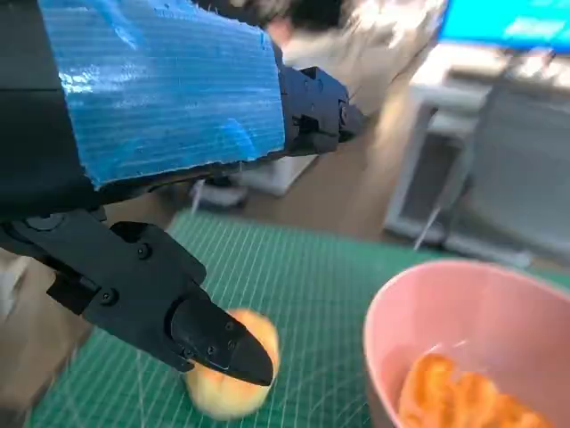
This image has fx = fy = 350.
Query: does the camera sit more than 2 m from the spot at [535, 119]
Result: No.
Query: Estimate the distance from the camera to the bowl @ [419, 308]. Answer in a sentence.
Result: Measured from the camera, the bowl @ [419, 308] is 0.285 m away.
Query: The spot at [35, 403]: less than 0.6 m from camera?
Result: Yes.
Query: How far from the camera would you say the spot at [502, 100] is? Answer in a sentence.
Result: Relative to the camera, the spot at [502, 100] sits at a depth of 0.883 m.
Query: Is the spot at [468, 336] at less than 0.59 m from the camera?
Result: Yes.
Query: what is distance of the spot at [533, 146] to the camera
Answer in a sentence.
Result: In camera coordinates, the spot at [533, 146] has a depth of 0.890 m.
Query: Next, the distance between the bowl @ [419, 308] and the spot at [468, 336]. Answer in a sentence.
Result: A string stretched from the bowl @ [419, 308] to the spot at [468, 336] would measure 0.058 m.
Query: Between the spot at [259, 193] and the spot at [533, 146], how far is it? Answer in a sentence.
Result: Going straight from the spot at [533, 146] to the spot at [259, 193] covers 0.924 m.
